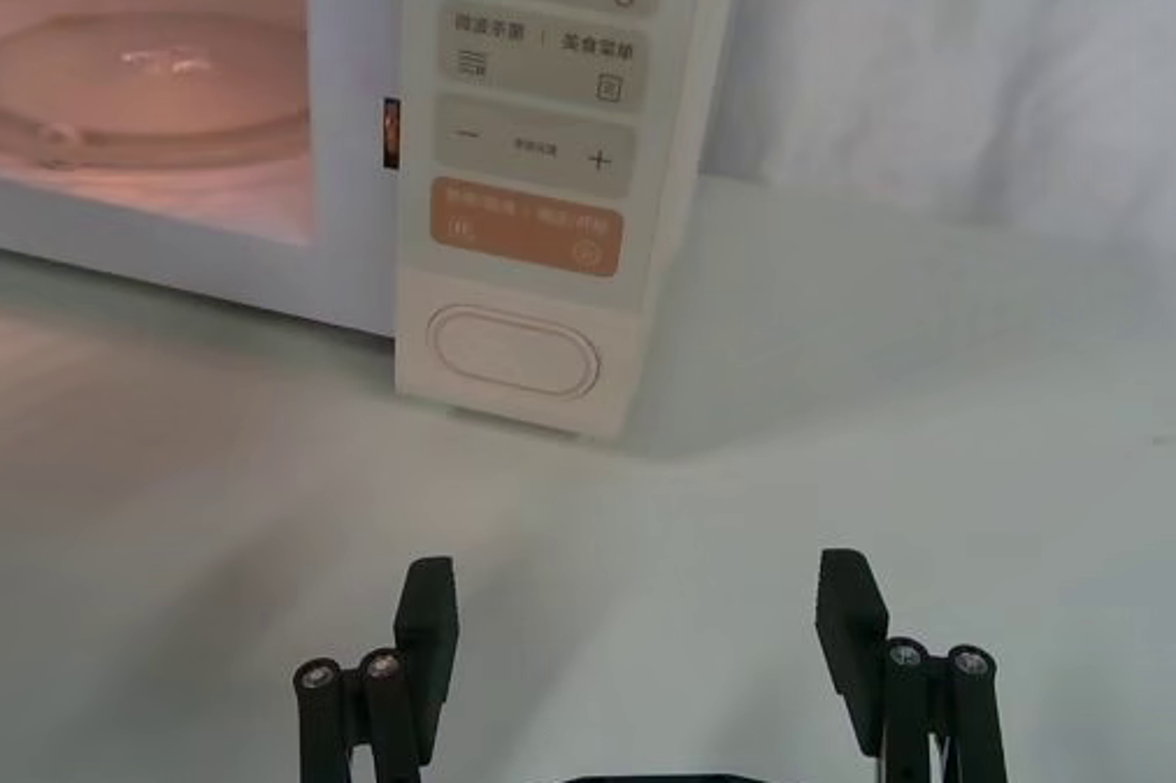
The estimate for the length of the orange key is 58 millimeters.
